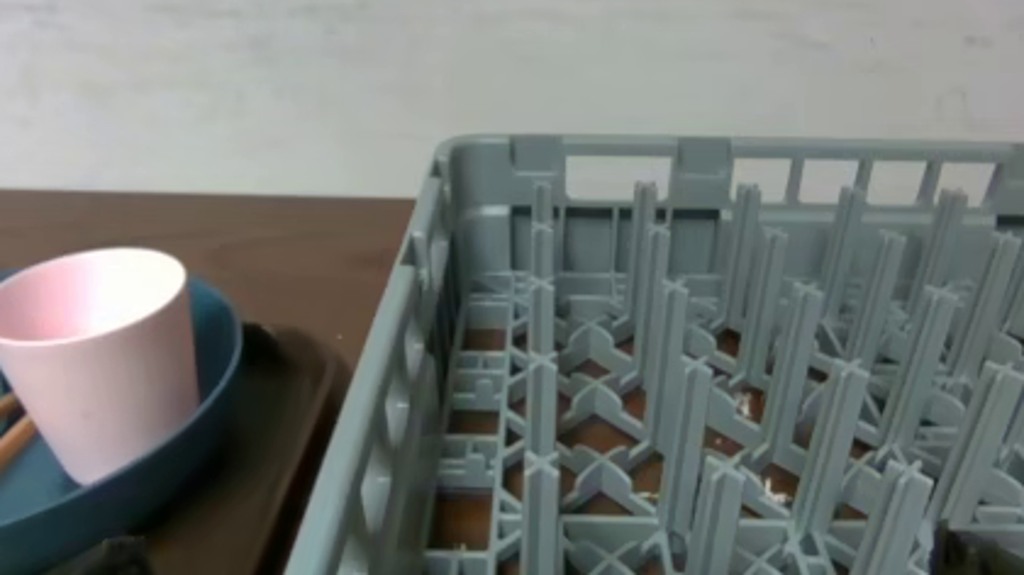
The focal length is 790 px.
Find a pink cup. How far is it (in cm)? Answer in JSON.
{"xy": [79, 315], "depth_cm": 33.0}
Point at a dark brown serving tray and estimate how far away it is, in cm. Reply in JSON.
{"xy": [220, 537], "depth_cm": 31.2}
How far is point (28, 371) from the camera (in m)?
0.286
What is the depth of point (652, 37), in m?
0.543
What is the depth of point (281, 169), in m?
0.608
